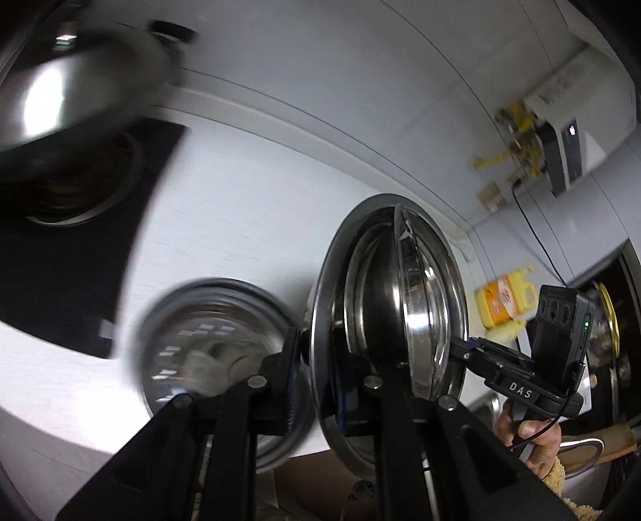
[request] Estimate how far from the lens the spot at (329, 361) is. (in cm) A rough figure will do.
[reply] 10 cm.
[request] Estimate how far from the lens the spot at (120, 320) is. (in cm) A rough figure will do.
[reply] 19 cm.
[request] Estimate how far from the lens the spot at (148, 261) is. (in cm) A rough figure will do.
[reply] 23 cm.
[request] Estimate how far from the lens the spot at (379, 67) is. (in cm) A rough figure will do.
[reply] 33 cm.
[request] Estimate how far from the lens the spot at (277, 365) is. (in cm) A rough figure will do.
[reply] 9 cm.
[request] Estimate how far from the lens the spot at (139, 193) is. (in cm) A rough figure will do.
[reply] 25 cm.
